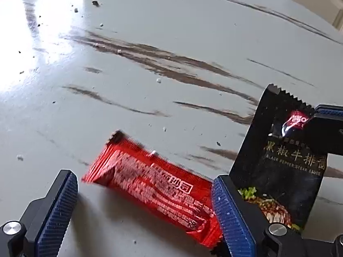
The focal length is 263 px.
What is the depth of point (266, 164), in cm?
12.4
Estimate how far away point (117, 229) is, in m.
0.13
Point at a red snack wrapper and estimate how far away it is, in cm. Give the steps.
Location: (155, 189)
Edge pixels: (150, 211), (175, 165)
Size in pixels = √((175 − 150)² + (211 − 165)²) = 52 px
Real size ≈ 2.7 cm
Depth = focal length × real size / size in pixels = 263 × 2.7 / 52 = 13.7 cm
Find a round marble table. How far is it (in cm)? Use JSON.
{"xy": [62, 82], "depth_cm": 19.1}
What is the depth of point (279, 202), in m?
0.11
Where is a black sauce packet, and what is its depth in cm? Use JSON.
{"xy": [279, 158], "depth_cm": 12.4}
